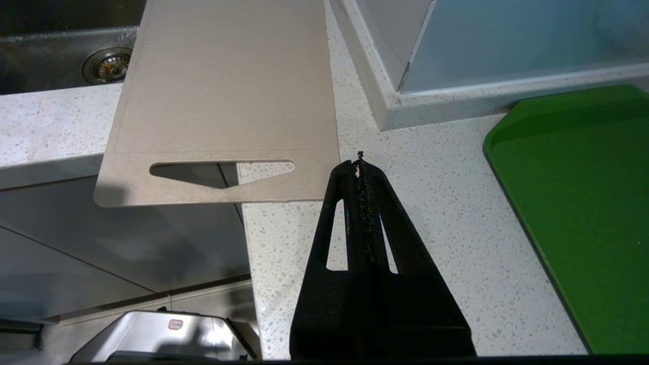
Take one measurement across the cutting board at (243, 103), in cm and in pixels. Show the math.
Actual size ~ 24.9 cm
Endpoints: (118, 103), (333, 103)
Size in the image = 333 - 118 = 215 px
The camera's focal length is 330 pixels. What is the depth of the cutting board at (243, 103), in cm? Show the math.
Distance from the camera = focal length * actual size / size in the image = 330 * 24.9 / 215 = 38.2 cm
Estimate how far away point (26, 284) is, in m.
0.651
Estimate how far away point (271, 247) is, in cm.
30.5
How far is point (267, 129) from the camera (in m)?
0.371
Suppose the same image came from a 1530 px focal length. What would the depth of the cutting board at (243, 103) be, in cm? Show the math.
Distance from the camera = focal length * actual size / size in the image = 1530 * 24.9 / 215 = 177.2 cm
